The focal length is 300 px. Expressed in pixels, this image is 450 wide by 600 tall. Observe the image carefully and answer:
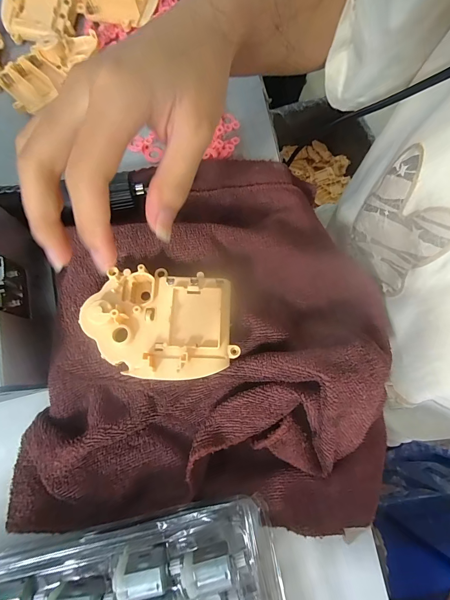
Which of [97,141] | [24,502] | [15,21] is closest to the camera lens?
[97,141]

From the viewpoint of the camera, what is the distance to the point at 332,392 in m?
0.183

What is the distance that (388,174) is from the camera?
0.776ft

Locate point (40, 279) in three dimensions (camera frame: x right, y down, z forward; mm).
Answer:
(-140, -15, 228)

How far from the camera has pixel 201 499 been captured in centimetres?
20.0

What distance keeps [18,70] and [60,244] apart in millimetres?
268

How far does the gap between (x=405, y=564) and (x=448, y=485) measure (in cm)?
25.4

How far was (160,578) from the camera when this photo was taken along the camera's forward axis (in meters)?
0.154

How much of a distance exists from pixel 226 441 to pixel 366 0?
12.74 inches

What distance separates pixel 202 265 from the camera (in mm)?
219

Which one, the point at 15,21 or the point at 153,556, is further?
the point at 15,21

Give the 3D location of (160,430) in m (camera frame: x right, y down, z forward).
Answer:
(-0.049, 0.100, 0.229)

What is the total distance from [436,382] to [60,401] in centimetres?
26.4

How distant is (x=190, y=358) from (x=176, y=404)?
54 mm

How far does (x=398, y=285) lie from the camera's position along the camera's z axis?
0.246 meters

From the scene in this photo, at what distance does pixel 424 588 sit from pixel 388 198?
41.9cm

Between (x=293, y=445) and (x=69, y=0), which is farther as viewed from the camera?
(x=69, y=0)

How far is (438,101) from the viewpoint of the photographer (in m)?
0.200

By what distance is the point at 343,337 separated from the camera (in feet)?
0.735

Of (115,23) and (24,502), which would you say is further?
(115,23)

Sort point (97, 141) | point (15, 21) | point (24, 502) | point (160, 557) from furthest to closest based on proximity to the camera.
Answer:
point (15, 21)
point (24, 502)
point (160, 557)
point (97, 141)

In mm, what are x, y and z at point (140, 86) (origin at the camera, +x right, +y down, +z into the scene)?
(-35, -88, 124)

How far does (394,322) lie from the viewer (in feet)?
0.829
